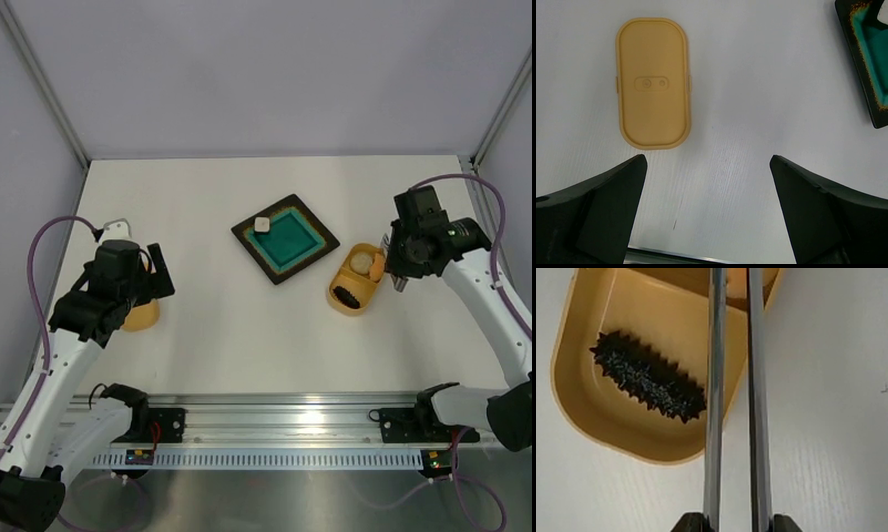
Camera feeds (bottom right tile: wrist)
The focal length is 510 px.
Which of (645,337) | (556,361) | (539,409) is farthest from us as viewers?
(539,409)

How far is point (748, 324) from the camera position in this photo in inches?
11.39

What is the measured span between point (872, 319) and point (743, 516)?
5.88 inches

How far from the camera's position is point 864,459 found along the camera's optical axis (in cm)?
31.6

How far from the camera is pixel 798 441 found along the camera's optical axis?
32.0 cm

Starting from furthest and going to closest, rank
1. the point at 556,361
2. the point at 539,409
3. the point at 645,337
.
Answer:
the point at 539,409 → the point at 645,337 → the point at 556,361

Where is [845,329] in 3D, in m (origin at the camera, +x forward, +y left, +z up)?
(0.301, -0.078, 0.040)

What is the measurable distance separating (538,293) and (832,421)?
19.5cm

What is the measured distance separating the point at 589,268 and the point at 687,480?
0.464ft

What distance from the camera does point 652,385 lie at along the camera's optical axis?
0.306 meters

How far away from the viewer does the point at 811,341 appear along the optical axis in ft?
1.004

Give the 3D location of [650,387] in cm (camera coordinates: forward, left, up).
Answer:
(30.7, 3.6, 0.7)

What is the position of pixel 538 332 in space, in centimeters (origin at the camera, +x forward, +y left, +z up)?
(33.1, 10.7, 4.1)

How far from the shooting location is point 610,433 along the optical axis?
12.52 inches

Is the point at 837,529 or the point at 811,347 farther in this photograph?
the point at 837,529

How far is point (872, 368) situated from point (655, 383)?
0.422ft

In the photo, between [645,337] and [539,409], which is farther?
[539,409]

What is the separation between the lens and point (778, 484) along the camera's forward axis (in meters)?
0.328

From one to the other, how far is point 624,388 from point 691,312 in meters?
0.061

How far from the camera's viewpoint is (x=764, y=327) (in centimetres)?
30.7

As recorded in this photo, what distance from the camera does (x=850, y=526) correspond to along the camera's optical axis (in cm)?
32.7

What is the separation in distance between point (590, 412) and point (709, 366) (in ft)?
0.262

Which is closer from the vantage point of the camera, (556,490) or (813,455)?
(813,455)
